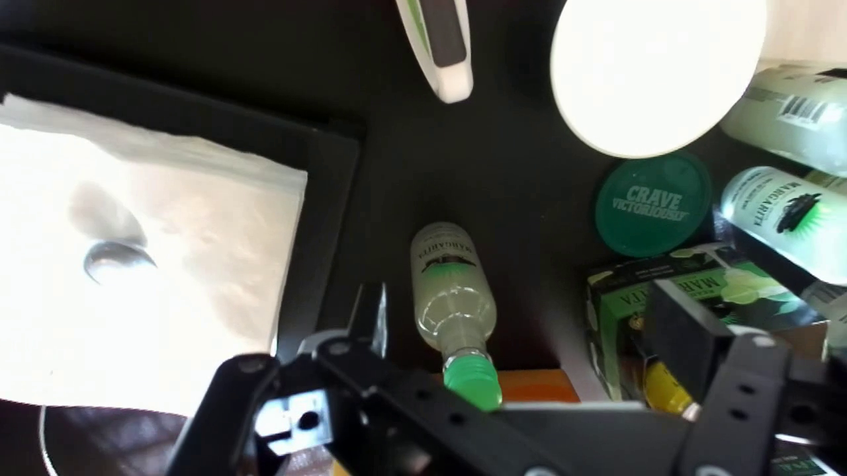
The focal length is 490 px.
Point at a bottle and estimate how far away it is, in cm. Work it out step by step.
Pixel: (452, 283)
Edge pixels: (415, 320), (496, 313)
Apparent span = √((496 − 415)² + (320 − 313)²) = 81 px
Real span ≈ 4.6 cm
Distance from the camera = focal length × real span ÷ apparent span = 490 × 4.6 ÷ 81 = 27.8 cm
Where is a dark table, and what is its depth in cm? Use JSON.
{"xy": [530, 198], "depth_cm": 35.8}
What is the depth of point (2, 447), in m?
0.429
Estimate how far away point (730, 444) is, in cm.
7.6
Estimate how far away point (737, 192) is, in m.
0.350
